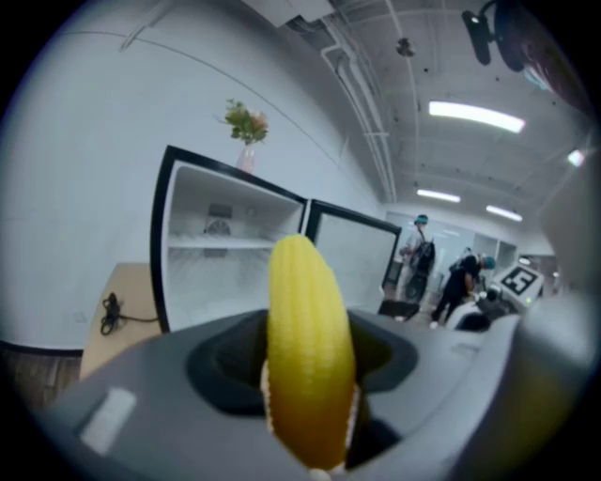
A straight line from point 325,235 to the corn near 308,349 would be 42.8 centimeters long.
The direct distance between point 233,120 and point 279,181 works out to 92.9 centimeters.
In the depth comparison of the corn near 308,349 and point 195,295, the closer one is the corn near 308,349.
From where the picture was taken, point 408,210 is about 397.1 centimeters away.
Comparing point 279,181 and point 233,120, the smaller distance from the camera belongs to point 233,120.
The depth at point 416,165 is 298.2 centimeters.
